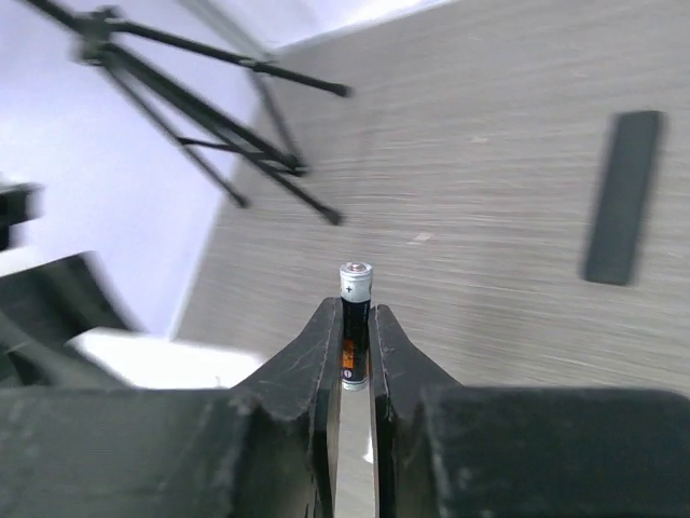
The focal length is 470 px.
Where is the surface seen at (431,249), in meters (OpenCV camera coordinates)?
(0.092, -0.010, 0.488)

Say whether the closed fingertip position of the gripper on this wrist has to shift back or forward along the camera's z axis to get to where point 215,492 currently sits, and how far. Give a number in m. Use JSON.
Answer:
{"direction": "back", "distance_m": 0.114}

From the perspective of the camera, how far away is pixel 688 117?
0.364m

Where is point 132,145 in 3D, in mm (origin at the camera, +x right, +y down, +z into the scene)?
(-347, -186, 774)

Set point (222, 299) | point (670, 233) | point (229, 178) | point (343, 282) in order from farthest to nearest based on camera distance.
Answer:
point (229, 178), point (222, 299), point (670, 233), point (343, 282)

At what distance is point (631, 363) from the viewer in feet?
1.096

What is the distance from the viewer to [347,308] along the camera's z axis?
14.0 cm

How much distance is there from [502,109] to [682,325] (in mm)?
277

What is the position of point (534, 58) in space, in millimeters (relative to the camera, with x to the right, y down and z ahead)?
(201, -213, 485)

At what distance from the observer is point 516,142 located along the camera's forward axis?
18.25 inches

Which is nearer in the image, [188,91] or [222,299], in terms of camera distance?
[188,91]

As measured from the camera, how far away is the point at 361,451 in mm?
461

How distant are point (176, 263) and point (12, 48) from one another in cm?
38.5

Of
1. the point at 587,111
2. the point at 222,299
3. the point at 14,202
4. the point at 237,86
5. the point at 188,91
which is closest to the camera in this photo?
the point at 14,202

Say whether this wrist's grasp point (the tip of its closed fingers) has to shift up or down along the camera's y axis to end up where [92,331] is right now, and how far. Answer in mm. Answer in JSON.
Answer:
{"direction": "down", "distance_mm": 24}

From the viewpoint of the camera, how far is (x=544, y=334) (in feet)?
1.255

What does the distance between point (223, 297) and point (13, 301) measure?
0.452m

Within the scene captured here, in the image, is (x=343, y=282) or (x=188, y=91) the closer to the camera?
(x=343, y=282)

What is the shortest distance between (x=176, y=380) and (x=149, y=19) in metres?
0.749

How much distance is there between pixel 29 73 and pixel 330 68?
1.397ft

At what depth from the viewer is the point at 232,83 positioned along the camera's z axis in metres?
0.887

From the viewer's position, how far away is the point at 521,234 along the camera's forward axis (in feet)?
1.401

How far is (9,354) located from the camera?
0.822ft

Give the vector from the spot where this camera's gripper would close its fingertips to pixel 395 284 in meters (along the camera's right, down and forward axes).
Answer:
(0.051, 0.010, 0.355)

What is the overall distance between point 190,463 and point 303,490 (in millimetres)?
36

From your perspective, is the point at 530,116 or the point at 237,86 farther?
the point at 237,86

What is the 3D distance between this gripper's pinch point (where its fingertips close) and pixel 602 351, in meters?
0.285
